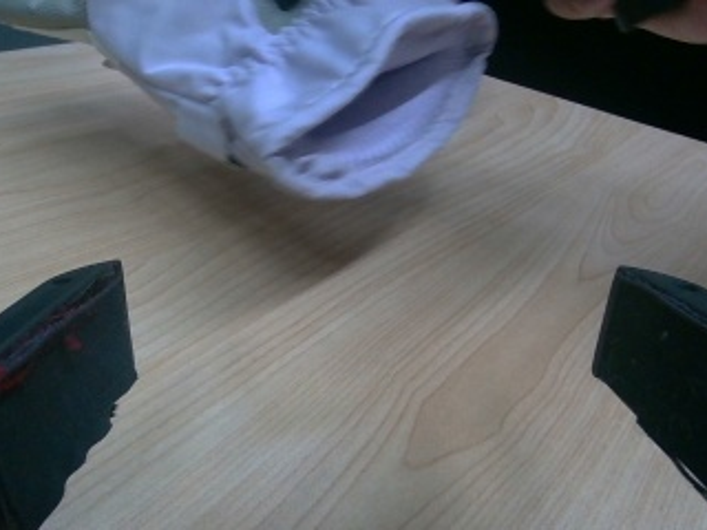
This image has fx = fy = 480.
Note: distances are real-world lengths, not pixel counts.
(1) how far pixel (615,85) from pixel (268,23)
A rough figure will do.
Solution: 15 inches
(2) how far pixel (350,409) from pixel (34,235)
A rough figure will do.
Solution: 6 inches
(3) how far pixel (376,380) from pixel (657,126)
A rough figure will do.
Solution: 15 inches
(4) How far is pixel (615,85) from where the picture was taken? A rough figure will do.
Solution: 17 inches
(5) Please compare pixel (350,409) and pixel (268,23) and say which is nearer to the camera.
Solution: pixel (350,409)
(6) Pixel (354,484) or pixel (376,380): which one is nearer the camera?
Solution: pixel (354,484)
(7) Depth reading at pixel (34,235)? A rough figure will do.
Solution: 8 inches
